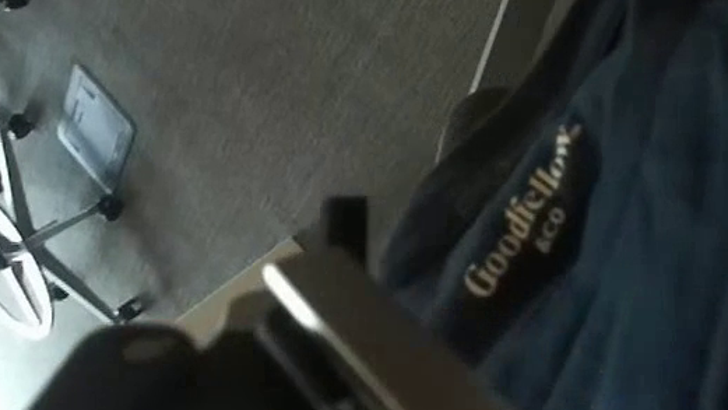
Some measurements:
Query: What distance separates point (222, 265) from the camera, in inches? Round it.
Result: The depth of point (222, 265) is 109 inches.
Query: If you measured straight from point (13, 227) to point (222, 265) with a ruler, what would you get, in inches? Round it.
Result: The distance of point (13, 227) from point (222, 265) is about 30 inches.
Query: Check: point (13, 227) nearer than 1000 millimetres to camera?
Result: No.
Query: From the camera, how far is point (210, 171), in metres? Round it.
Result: Along the camera's viewing axis, point (210, 171) is 2.59 metres out.
